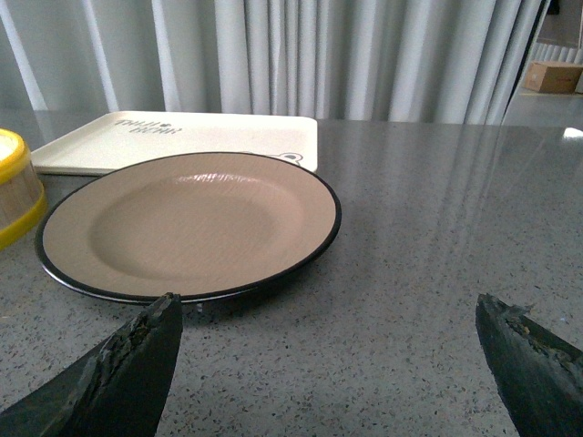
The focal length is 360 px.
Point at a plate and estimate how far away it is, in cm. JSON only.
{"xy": [199, 227], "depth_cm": 32.0}
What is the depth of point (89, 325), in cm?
24.1
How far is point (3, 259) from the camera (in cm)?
30.5
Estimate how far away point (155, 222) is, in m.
0.32
